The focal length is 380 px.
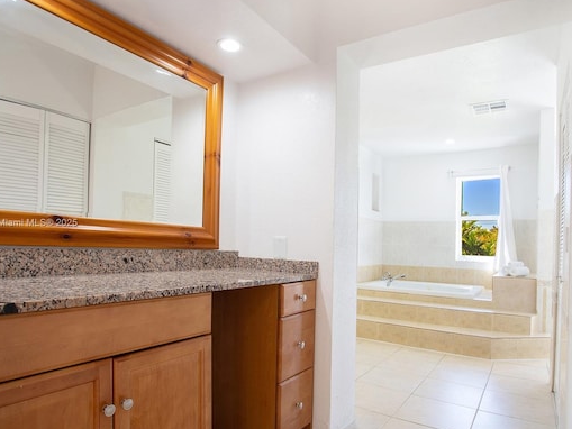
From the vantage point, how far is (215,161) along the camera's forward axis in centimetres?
219

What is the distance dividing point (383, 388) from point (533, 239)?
11.0 ft

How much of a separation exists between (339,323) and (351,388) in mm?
425

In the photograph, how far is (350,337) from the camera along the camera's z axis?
7.13ft

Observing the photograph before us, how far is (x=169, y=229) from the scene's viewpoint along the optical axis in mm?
1930

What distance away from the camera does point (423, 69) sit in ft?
9.37

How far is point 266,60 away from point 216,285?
1.29 m

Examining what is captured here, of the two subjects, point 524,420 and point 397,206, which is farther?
point 397,206

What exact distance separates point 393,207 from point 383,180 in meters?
0.45

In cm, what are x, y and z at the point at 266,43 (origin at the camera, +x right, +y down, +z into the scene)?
(-9, -85, 192)

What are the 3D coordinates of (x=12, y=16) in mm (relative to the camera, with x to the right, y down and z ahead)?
(-993, -721, 1437)

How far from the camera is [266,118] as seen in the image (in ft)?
7.46

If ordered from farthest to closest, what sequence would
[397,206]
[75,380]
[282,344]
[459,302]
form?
[397,206]
[459,302]
[282,344]
[75,380]

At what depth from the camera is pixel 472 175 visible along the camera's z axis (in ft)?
17.4

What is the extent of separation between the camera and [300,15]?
6.53ft

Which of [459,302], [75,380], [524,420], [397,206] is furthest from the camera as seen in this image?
[397,206]

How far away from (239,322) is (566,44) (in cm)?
217

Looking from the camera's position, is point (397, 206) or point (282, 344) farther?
point (397, 206)

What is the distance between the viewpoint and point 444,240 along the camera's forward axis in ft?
17.6

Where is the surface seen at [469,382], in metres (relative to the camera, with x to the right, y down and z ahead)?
(1.39, 1.28, 2.86)

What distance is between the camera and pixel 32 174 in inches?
57.6

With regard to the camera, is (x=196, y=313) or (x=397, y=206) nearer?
(x=196, y=313)

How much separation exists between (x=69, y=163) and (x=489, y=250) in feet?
16.9
